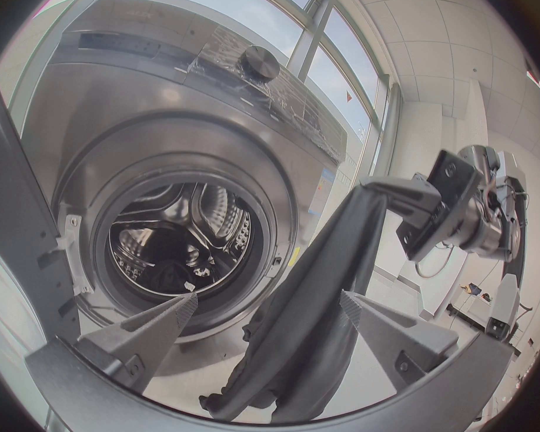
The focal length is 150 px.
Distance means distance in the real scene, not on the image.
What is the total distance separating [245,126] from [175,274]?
41.8 centimetres

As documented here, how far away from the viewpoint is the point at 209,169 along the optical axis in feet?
0.639

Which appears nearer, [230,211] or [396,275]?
[230,211]

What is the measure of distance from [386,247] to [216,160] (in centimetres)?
249.8

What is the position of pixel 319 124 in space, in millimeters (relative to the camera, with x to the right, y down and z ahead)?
(100, -183, 269)

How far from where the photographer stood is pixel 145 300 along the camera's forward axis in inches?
9.18

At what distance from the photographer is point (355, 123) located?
4.873 ft

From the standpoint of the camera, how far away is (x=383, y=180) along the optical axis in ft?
0.330

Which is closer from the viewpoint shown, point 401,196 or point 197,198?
point 401,196

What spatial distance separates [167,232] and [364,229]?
536 mm

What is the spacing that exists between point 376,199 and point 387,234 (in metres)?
2.416

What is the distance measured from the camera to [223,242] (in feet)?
1.958

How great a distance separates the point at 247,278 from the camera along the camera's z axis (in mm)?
338

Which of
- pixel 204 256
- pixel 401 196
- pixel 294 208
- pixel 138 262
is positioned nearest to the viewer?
pixel 401 196

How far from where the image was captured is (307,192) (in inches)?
12.78

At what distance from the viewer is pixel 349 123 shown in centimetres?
141.3

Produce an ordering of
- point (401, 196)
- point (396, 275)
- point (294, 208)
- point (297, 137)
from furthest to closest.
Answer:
point (396, 275)
point (294, 208)
point (297, 137)
point (401, 196)

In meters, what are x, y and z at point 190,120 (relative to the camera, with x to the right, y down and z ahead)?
(-0.097, -0.118, 0.155)

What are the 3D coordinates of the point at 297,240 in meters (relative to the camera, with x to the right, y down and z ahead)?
(0.066, 0.059, 0.363)

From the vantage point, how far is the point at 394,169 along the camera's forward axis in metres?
1.790

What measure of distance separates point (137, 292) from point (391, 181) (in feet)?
1.388

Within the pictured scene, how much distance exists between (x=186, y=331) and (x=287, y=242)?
32.2 cm
